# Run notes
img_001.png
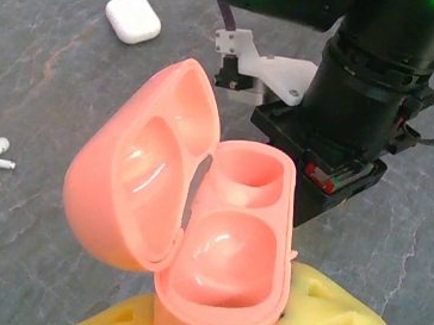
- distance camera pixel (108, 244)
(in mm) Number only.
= 70
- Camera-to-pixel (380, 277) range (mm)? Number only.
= 338
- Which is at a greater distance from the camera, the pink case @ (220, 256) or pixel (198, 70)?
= pixel (198, 70)
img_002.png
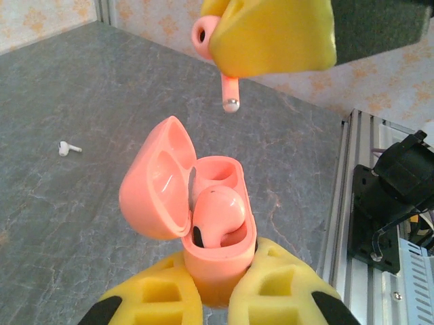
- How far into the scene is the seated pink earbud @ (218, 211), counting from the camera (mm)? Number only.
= 73
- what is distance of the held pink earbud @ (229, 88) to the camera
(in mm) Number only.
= 89
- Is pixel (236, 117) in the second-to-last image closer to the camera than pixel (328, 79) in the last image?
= Yes.
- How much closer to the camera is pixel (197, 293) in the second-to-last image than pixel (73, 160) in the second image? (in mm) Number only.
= 324
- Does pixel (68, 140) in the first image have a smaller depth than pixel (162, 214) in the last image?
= No.
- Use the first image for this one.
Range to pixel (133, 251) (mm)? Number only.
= 69
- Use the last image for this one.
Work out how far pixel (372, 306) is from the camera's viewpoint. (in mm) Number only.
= 331
